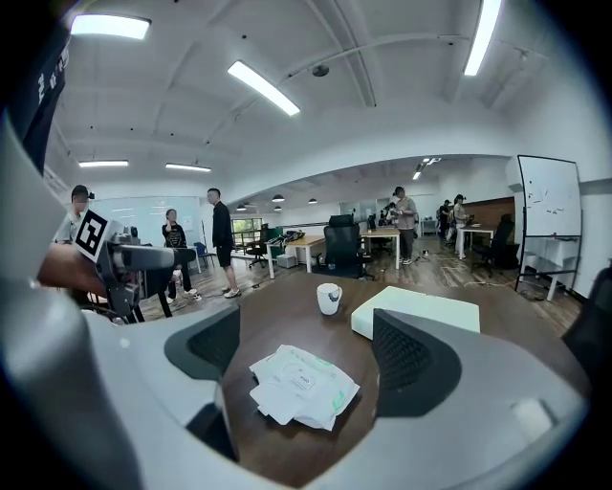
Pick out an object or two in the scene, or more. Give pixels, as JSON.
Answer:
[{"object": "pack", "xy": [303, 385]}]

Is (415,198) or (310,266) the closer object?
(310,266)

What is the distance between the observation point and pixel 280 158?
11.907ft

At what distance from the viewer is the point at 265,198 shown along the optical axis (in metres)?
5.726

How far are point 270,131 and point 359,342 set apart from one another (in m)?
4.673

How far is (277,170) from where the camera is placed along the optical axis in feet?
12.279

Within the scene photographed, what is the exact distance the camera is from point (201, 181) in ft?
14.702

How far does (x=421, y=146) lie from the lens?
1.944m

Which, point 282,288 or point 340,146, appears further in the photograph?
point 340,146

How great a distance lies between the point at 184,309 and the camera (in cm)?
178.4

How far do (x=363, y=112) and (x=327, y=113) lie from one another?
86.1 centimetres

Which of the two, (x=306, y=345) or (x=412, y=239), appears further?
(x=412, y=239)

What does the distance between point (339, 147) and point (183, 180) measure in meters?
5.156

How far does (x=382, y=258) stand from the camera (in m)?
3.411

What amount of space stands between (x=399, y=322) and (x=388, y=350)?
0.066ft

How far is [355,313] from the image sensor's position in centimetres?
37.2

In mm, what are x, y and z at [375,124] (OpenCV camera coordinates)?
(1420, -2347, 2301)

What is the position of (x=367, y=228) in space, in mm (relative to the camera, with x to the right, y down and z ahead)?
(1672, -328, 3693)
